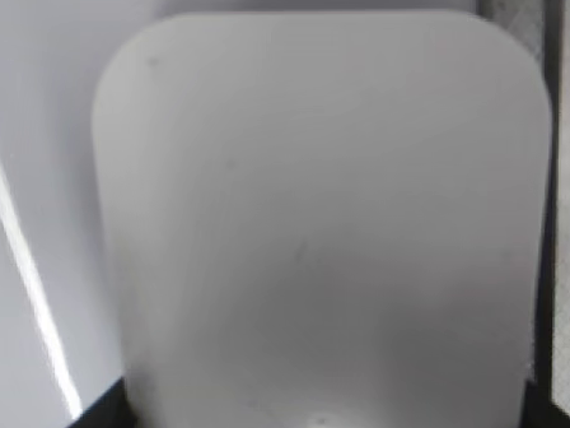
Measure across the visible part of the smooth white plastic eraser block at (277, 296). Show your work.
Actual span: about 6.1 cm
Edge pixels: (116, 296), (535, 296)
Apparent span = 535 - 116 = 419 px
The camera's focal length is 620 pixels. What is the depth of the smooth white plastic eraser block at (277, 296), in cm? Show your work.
Distance from the camera = focal length * actual span / apparent span = 620 * 6.1 / 419 = 9.0 cm
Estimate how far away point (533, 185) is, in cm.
8.6
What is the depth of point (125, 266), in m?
0.091
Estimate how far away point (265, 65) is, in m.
0.081
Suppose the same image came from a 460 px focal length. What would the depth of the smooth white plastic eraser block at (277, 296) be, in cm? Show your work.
Distance from the camera = focal length * actual span / apparent span = 460 * 6.1 / 419 = 6.7 cm
